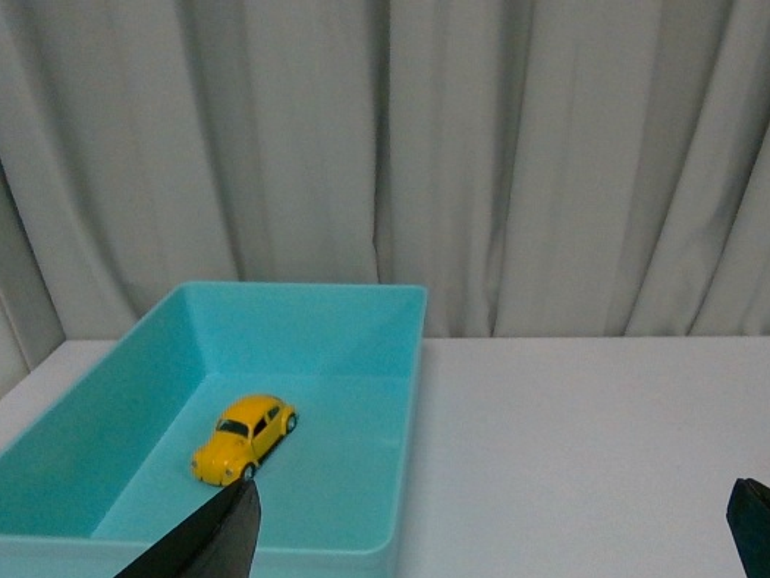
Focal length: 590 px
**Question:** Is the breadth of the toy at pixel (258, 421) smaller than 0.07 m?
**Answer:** Yes.

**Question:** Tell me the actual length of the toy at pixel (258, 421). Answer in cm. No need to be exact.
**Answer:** 9 cm.

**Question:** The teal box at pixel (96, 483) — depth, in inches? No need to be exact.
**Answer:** 17 in.

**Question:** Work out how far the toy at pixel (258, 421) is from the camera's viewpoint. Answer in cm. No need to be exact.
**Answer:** 46 cm.

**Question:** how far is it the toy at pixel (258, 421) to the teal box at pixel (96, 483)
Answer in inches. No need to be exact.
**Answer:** 5 in.

